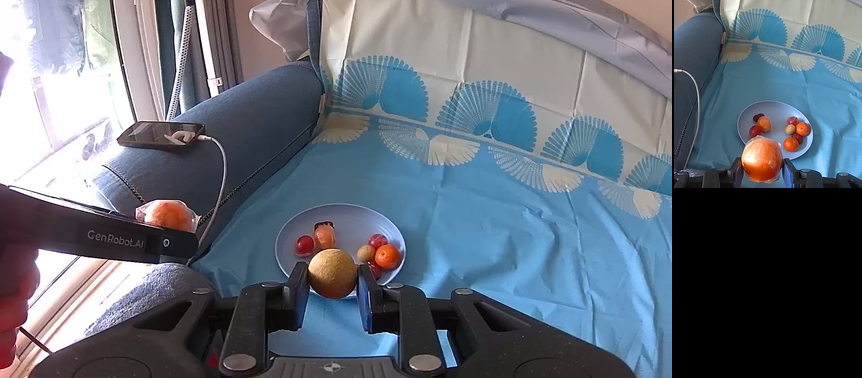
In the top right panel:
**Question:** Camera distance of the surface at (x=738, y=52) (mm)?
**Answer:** 760 mm

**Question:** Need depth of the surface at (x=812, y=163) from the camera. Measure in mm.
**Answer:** 394 mm

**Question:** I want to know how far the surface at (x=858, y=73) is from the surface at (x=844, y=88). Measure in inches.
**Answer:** 8.2 in

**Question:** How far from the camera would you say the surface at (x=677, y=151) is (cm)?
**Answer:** 30.0 cm

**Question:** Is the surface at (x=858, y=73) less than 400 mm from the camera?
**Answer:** No

